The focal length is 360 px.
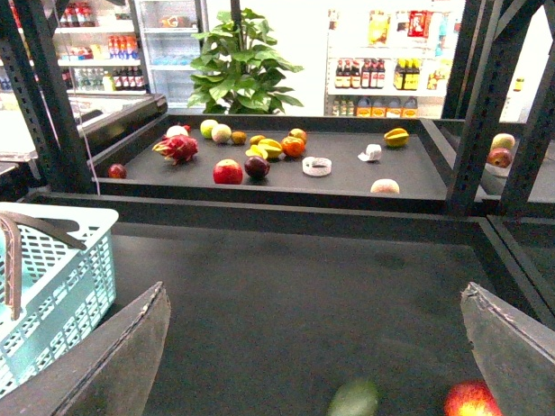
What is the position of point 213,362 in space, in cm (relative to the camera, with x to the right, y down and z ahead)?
(-10.5, 25.2, 58.1)

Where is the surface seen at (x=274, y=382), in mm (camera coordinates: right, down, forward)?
(-5, 269, 548)

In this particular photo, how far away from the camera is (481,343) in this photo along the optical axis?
3.55 inches

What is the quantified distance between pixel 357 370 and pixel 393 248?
1.130 ft

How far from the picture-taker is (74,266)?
52.7 cm

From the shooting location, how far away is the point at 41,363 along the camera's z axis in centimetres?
49.6

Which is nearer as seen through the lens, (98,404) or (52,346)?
(98,404)

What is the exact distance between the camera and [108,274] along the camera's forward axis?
0.642m

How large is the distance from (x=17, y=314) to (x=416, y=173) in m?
1.107

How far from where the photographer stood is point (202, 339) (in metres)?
0.620

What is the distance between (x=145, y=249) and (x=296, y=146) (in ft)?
2.234

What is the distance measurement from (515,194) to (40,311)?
96.0 cm

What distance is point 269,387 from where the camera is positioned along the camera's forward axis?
21.28 inches

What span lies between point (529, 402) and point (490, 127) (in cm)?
81.3

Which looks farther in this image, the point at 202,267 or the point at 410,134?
the point at 410,134

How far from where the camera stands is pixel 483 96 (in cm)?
72.3

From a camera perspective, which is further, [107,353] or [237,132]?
[237,132]

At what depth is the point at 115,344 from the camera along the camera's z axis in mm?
73

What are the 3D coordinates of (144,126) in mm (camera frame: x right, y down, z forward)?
(-548, -336, 1476)

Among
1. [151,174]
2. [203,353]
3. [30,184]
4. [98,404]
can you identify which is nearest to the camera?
[98,404]

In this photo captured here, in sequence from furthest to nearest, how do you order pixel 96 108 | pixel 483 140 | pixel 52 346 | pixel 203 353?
pixel 96 108 > pixel 483 140 > pixel 203 353 > pixel 52 346

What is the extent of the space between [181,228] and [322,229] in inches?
14.07

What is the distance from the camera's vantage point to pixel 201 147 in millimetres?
1419
